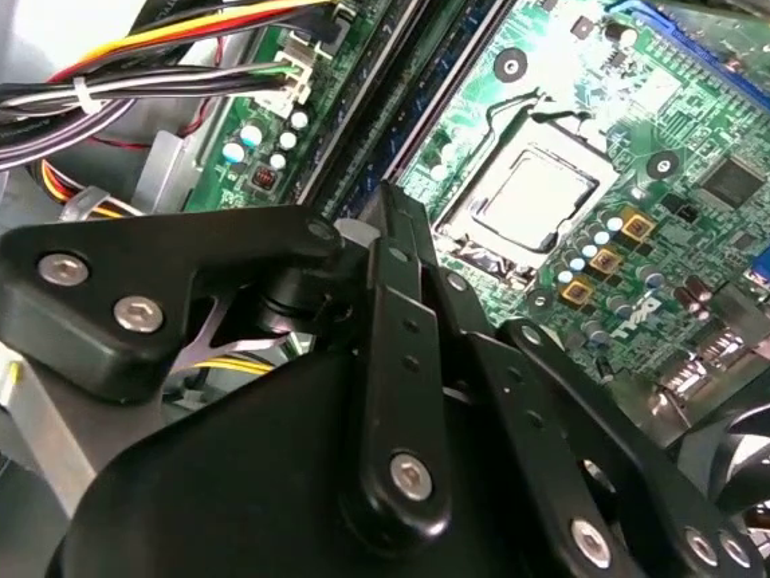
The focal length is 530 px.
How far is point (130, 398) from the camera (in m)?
0.07
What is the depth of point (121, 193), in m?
0.23
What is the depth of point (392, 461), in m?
0.07
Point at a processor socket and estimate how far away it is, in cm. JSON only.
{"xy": [541, 179], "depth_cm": 20.3}
